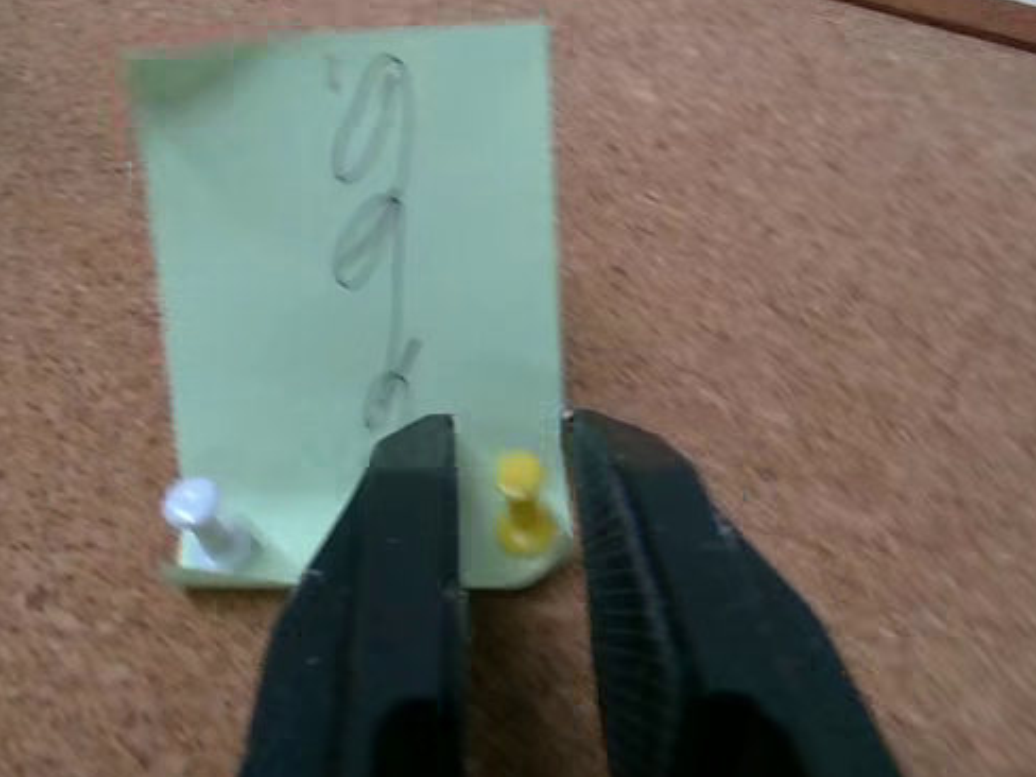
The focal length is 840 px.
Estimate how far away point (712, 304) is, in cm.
13.3
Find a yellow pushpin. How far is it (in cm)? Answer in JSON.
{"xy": [525, 525], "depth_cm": 10.4}
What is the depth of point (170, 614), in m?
0.101
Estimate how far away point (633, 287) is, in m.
0.135
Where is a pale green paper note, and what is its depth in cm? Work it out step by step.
Position in the image: (279, 349)
Opposite edges: (163, 322), (558, 302)
Span in pixels = √((558 − 163)² + (322 − 302)²) = 396 px
Real span ≈ 5.0 cm
Depth = focal length × real span / span in pixels = 840 × 5.0 / 396 = 10.6 cm
